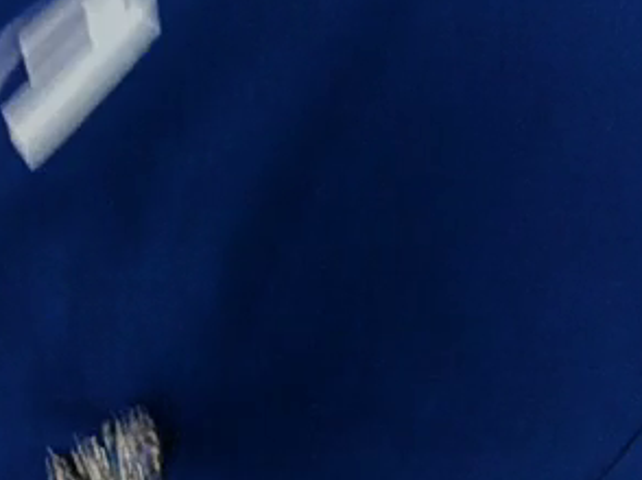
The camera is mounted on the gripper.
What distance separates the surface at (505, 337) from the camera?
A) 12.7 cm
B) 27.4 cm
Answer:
A
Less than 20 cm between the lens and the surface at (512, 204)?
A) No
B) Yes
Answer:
B
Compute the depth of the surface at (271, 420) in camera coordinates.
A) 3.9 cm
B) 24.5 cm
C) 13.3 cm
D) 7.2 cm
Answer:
C
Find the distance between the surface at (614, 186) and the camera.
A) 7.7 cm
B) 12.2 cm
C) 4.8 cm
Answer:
B
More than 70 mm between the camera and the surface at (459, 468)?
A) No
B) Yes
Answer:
B
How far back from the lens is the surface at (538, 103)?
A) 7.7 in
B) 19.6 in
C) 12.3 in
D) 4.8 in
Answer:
D
